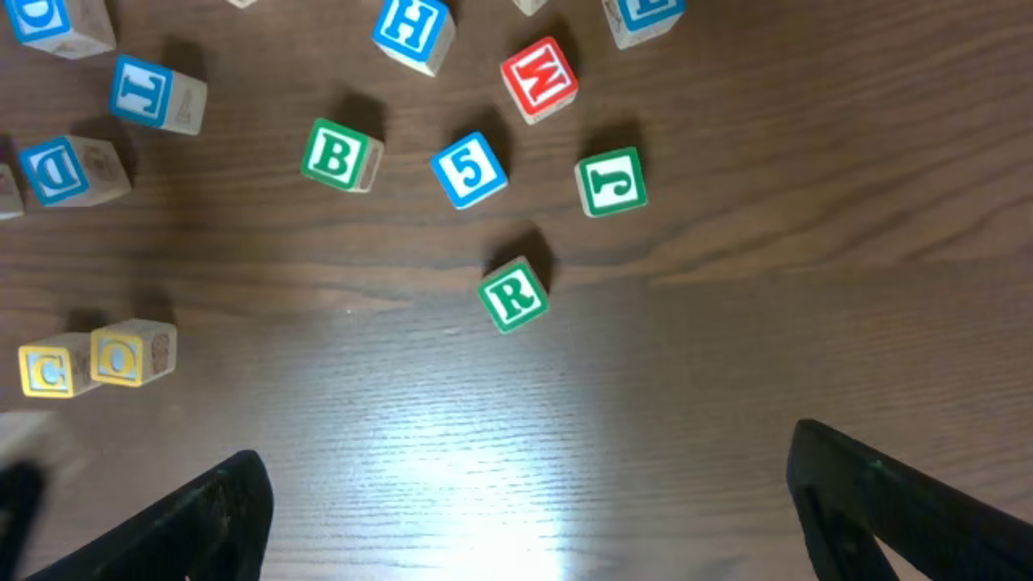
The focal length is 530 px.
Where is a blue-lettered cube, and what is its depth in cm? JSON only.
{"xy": [468, 168], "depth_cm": 26.9}
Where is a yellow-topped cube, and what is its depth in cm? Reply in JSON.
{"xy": [52, 357], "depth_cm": 29.4}
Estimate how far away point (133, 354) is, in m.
0.292
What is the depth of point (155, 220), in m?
0.310
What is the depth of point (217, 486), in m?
0.080
